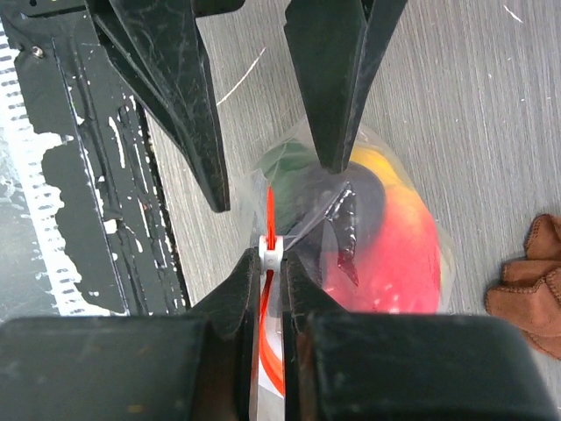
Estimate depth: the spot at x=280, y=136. 34.1cm
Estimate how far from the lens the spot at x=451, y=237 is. 36.0cm
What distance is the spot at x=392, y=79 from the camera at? 33.9cm
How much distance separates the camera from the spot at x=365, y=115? 34.2cm
